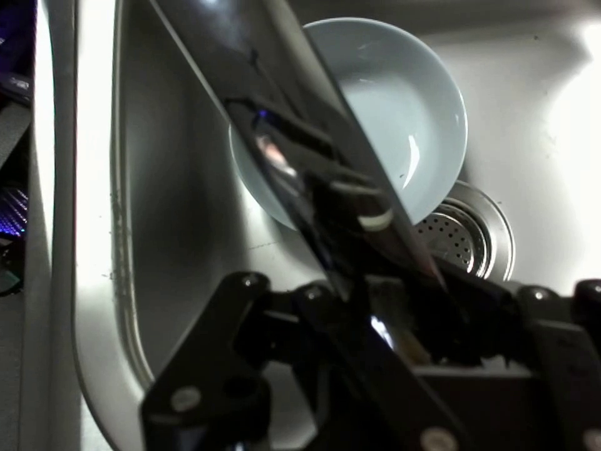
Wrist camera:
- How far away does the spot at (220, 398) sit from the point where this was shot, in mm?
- About 87 millimeters
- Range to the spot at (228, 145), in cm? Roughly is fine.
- About 42 centimeters
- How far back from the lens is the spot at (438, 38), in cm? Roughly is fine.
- About 43 centimeters
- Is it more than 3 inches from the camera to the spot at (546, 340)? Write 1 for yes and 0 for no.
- 1
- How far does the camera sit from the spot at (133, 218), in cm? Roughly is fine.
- About 27 centimeters
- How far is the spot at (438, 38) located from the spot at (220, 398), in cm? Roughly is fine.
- About 43 centimeters
